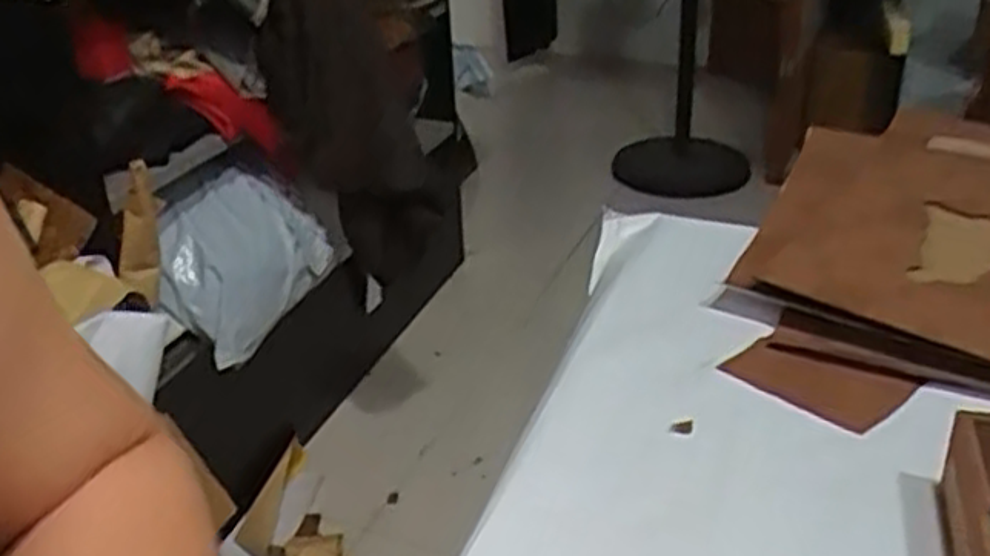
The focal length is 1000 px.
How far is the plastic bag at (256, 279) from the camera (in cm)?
121.4
